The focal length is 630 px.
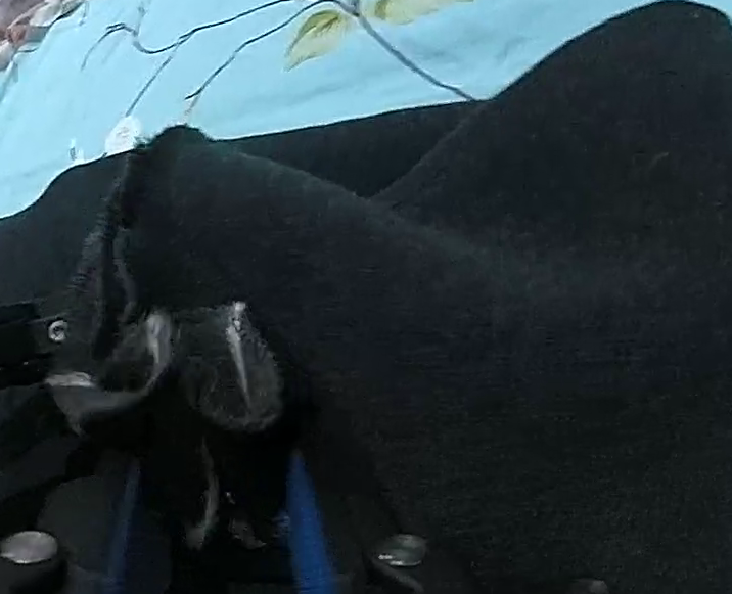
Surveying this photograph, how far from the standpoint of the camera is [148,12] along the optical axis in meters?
0.328

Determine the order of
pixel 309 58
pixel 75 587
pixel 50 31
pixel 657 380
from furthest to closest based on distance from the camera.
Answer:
1. pixel 50 31
2. pixel 309 58
3. pixel 657 380
4. pixel 75 587

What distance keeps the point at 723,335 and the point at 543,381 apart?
1.28 inches

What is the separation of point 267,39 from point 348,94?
0.068 m

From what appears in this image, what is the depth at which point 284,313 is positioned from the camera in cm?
11.7

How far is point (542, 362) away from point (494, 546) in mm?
32

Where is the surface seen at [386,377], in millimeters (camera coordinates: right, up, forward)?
(4, -14, 112)

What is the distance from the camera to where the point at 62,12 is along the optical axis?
1.365ft

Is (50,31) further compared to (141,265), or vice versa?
(50,31)

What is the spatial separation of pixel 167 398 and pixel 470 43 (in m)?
0.143

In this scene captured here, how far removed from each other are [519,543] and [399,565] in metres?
0.030

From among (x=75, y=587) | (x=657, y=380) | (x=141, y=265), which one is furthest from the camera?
(x=141, y=265)

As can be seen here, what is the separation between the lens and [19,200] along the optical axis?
313mm

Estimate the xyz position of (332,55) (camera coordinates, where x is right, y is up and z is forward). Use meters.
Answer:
(-0.010, 0.088, 0.219)

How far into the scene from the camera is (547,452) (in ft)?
0.335

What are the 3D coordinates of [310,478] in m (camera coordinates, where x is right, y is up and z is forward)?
(-0.008, -0.029, 0.097)

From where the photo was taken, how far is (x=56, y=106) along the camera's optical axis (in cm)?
34.4

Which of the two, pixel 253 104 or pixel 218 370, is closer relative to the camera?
pixel 218 370

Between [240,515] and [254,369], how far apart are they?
30 millimetres

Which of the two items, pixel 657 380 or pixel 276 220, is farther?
pixel 276 220

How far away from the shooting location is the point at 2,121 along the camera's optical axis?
39.2cm

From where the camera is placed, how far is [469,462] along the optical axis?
10.6cm

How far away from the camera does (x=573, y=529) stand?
9.8 cm
